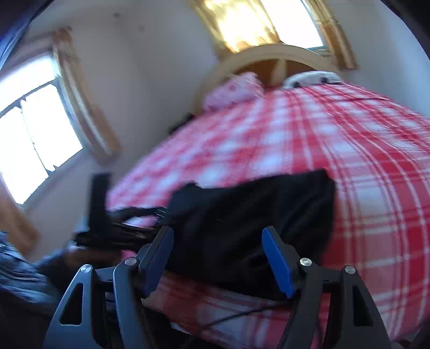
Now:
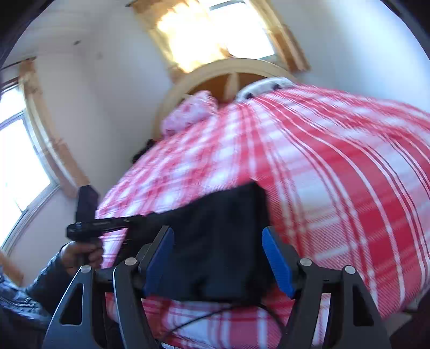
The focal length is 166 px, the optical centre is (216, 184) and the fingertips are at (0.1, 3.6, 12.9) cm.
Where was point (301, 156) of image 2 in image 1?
[357, 156]
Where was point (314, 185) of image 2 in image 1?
[372, 189]
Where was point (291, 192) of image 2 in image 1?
[350, 191]
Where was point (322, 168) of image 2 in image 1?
[378, 172]
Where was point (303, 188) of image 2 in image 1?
[362, 190]
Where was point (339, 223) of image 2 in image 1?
[390, 234]
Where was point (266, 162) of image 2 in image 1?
[321, 154]
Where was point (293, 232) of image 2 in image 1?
[348, 234]
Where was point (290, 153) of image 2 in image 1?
[346, 150]
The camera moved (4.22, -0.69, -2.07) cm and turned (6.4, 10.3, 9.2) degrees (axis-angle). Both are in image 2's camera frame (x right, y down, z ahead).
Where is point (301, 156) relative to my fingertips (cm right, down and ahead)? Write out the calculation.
In image 1: (357, 156)
Lens distortion: too large to triangulate
Depth: about 27.9 cm
Right of the camera: about 15.8 cm
Down from the camera: about -5.2 cm
From the fingertips = (right, down, depth) - fingertips = (15.8, -5.2, 27.9) - (0.1, 3.6, 12.9) = (15.7, -8.8, 15.0) cm
Would closing now pinch that exact spot? no
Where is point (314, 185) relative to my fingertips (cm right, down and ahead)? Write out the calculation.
In image 1: (372, 189)
Lens distortion: too large to triangulate
Depth: about 20.5 cm
Right of the camera: about 13.8 cm
Down from the camera: about 0.2 cm
From the fingertips = (right, down, depth) - fingertips = (13.8, 0.2, 20.5) - (0.1, 3.6, 12.9) = (13.7, -3.4, 7.6) cm
Would closing now pinch that exact spot? no
